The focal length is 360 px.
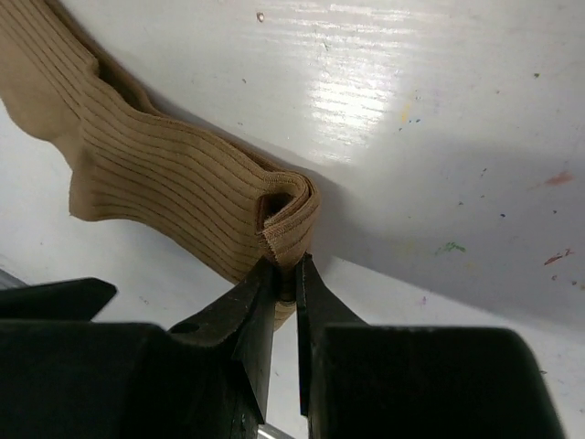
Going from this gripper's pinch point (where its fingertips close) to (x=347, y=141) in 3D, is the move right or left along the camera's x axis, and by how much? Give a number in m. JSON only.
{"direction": "right", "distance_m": 0.022}

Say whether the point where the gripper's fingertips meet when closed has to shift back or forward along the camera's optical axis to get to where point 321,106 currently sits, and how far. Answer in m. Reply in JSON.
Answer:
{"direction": "back", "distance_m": 0.025}

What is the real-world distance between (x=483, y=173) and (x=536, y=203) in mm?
18

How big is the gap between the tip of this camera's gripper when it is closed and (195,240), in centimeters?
5.5

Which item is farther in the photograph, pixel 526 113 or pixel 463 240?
pixel 463 240

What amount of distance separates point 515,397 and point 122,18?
174 millimetres

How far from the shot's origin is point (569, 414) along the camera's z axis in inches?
5.59

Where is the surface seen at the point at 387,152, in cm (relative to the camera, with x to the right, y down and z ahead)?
(3.0, -2.2, 12.2)

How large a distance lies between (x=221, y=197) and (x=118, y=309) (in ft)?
0.673

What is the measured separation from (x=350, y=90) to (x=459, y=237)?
0.063 m

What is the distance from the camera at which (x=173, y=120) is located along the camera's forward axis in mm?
153

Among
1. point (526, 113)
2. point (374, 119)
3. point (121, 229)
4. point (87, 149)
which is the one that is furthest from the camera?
point (121, 229)

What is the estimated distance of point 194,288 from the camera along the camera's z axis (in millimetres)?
226

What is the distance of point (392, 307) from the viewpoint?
0.157m

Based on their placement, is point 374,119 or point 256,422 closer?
point 256,422

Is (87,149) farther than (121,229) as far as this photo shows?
No

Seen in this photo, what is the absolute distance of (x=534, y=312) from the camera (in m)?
0.127

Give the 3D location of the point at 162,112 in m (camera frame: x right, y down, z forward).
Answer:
(-0.062, -0.047, 0.160)

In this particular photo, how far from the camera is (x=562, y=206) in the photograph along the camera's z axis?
0.105m

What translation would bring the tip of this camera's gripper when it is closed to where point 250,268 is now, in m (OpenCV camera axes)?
(-0.018, 0.005, 0.019)

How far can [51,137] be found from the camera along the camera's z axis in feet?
0.627

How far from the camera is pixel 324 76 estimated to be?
0.118 metres

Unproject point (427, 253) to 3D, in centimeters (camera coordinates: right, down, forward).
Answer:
(4.8, 1.4, 13.5)

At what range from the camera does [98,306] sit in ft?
0.494

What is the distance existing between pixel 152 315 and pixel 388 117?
24.1 centimetres

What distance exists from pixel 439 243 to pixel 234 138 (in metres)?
0.090

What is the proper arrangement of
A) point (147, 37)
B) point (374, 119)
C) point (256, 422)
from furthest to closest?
point (147, 37) → point (374, 119) → point (256, 422)
